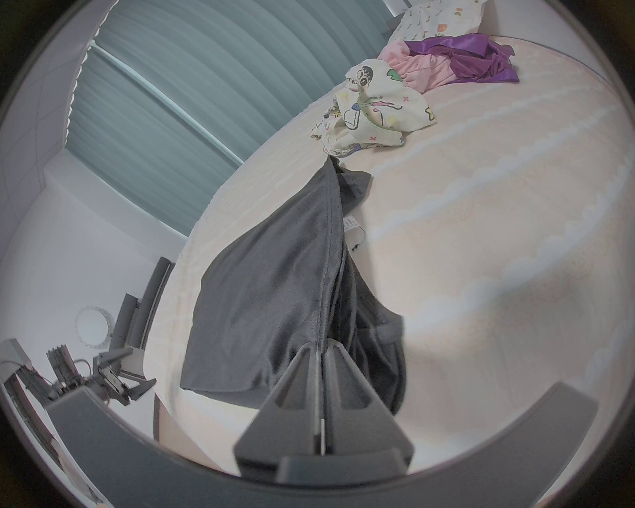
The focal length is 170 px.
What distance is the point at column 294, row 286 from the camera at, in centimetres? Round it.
14cm
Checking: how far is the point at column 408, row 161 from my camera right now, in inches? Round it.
6in
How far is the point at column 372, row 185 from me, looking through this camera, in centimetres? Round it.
17cm
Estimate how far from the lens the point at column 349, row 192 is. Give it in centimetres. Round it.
17cm
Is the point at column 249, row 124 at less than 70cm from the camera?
no
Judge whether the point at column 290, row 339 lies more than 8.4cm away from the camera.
yes
